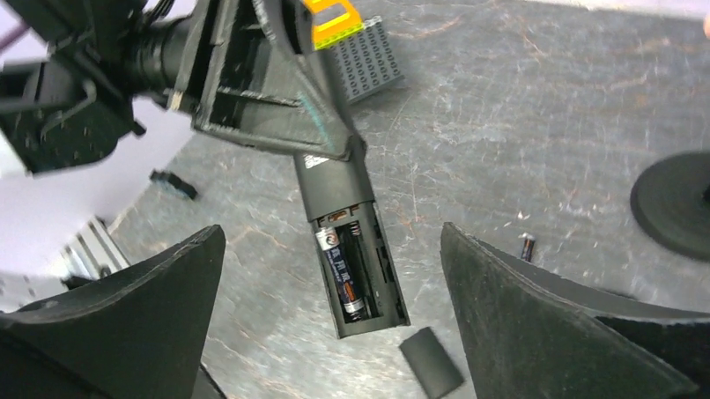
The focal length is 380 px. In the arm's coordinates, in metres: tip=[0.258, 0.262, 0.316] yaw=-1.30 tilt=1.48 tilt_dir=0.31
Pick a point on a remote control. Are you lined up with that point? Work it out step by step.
Remote control: at (351, 250)
Going straight down, the gripper lands at: (365, 271)
Offset right in the picture ~ -0.006 m
Offset up in the picture ~ 0.011 m
Picture right, in the arm's axes = (cos(yaw), sin(yaw)) = (cos(-1.30), sin(-1.30)) = (0.267, -0.964)
Picture up, in the arm's axes = (-sin(yaw), cos(yaw)) = (0.964, 0.267)
Move = offset right * picture right + offset up * picture up = -0.006 * (0.267, -0.964) + 0.011 * (0.964, 0.267) = (0.009, 0.009) m
New position = tip + move = (0.258, 0.262) + (0.009, 0.009) = (0.267, 0.271) m
Length of the move = sqrt(0.009**2 + 0.009**2) = 0.013 m
Lined up (within 0.02 m)? 0.013 < 0.02, so yes
